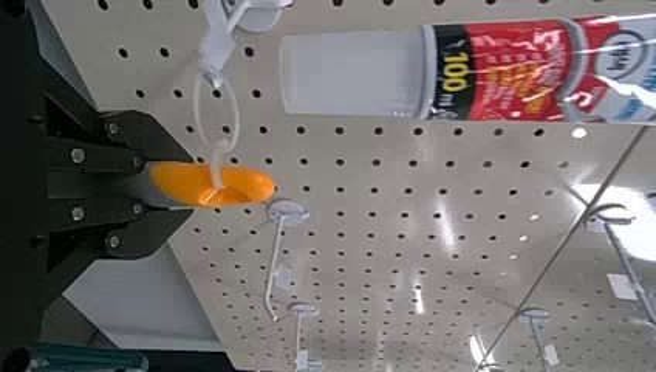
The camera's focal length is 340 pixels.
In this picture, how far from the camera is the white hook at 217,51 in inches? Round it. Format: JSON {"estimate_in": 5}
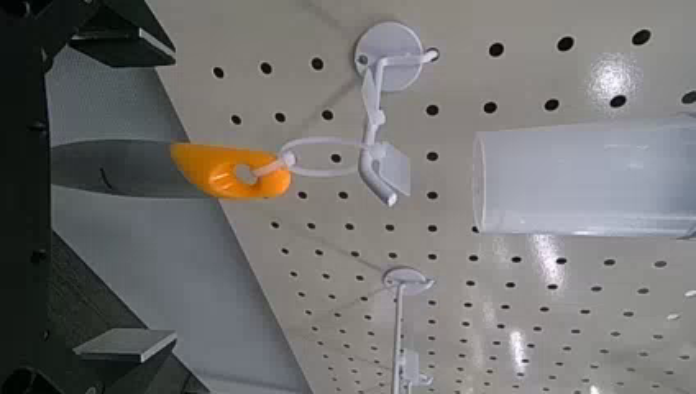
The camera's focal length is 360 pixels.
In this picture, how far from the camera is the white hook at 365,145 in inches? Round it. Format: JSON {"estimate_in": 5}
